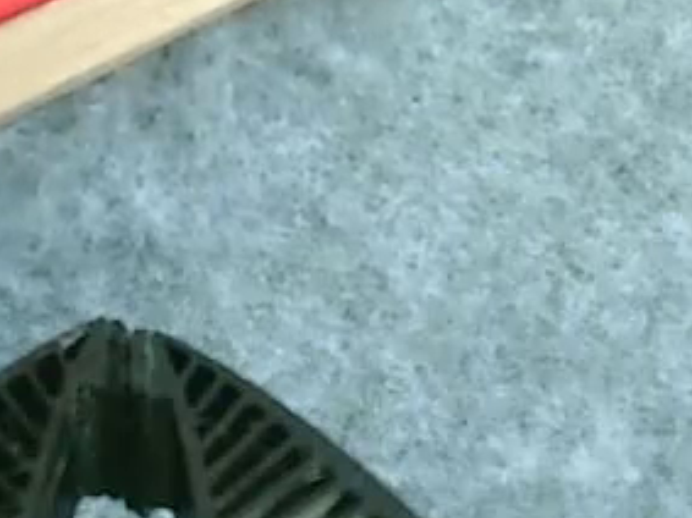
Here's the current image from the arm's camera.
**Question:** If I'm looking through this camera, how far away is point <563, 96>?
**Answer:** about 16.6 centimetres

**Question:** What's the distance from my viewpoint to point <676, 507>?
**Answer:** about 16.9 centimetres

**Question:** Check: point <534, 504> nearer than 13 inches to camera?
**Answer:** yes

